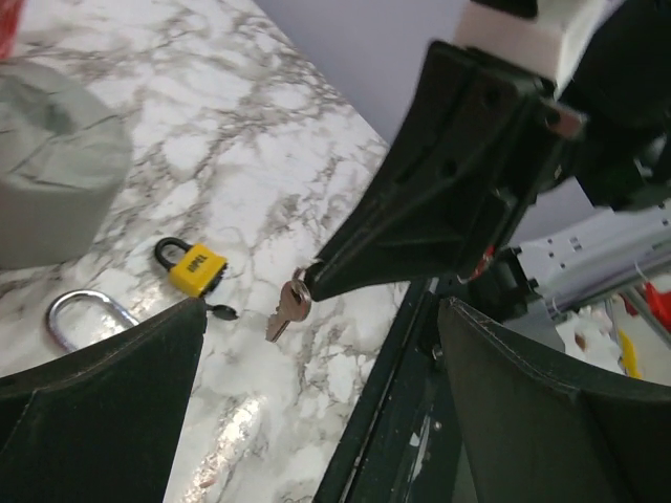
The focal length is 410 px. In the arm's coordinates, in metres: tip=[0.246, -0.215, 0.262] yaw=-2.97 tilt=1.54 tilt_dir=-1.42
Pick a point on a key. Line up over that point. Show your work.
Key: at (295, 304)
Going straight down, the gripper lands at: (141, 442)
Error right in the picture: about 0.006 m
Error up in the picture: about 0.019 m
Picture right, in the arm's axes = (cos(yaw), sin(yaw)) = (cos(-2.97), sin(-2.97)) = (-0.985, -0.171)
Picture up, in the arm's axes = (-sin(yaw), cos(yaw)) = (0.171, -0.985)
Move = error right * picture right + error up * picture up = 0.006 * (-0.985, -0.171) + 0.019 * (0.171, -0.985) = (-0.003, -0.020) m
New position = tip + move = (0.246, -0.215) + (-0.003, -0.020) = (0.243, -0.235) m
Length of the move = sqrt((-0.003)^2 + (-0.020)^2) = 0.02022 m
Lined up before the move (within 0.02 m)? 0.02022 >= 0.02, so no
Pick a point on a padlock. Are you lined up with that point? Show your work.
Padlock: at (196, 275)
Going straight down, the gripper lands at: (141, 442)
Error right in the picture: about 0.003 m
Error up in the picture: about 0.141 m
Picture right, in the arm's axes = (cos(yaw), sin(yaw)) = (cos(-2.97), sin(-2.97)) = (-0.985, -0.171)
Picture up, in the arm's axes = (-sin(yaw), cos(yaw)) = (0.171, -0.985)
Move = error right * picture right + error up * picture up = 0.003 * (-0.985, -0.171) + 0.141 * (0.171, -0.985) = (0.021, -0.139) m
New position = tip + move = (0.246, -0.215) + (0.021, -0.139) = (0.267, -0.354) m
Length of the move = sqrt(0.021^2 + (-0.139)^2) = 0.141 m
Lined up (within 0.02 m)? 0.141 >= 0.02, so no
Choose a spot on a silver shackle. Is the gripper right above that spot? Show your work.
Silver shackle: at (120, 313)
Going straight down, the gripper lands at: (141, 442)
Error right in the picture: about -0.046 m
Error up in the picture: about 0.094 m
Picture right, in the arm's axes = (cos(yaw), sin(yaw)) = (cos(-2.97), sin(-2.97)) = (-0.985, -0.171)
Picture up, in the arm's axes = (-sin(yaw), cos(yaw)) = (0.171, -0.985)
Move = error right * picture right + error up * picture up = -0.046 * (-0.985, -0.171) + 0.094 * (0.171, -0.985) = (0.061, -0.085) m
New position = tip + move = (0.246, -0.215) + (0.061, -0.085) = (0.307, -0.300) m
Length of the move = sqrt(0.061^2 + (-0.085)^2) = 0.105 m
Lined up (within 0.02 m)? 0.105 >= 0.02, so no
